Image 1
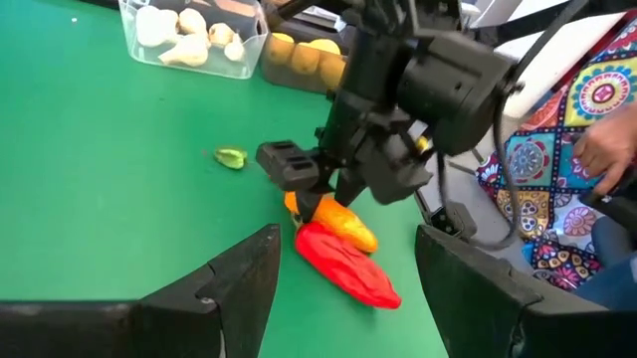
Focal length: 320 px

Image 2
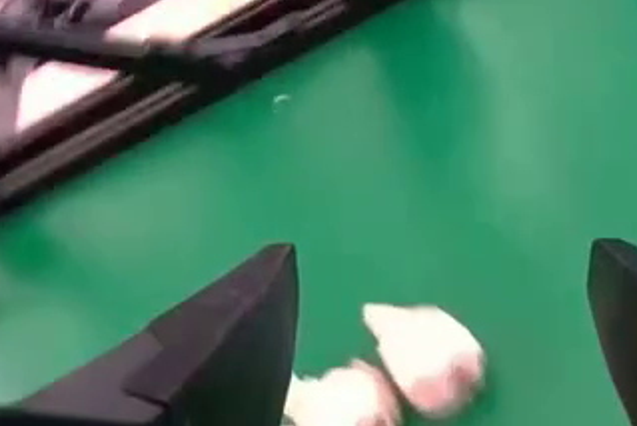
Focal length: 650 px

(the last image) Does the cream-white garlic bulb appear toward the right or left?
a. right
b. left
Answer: a
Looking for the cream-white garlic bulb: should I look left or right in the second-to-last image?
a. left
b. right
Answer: a
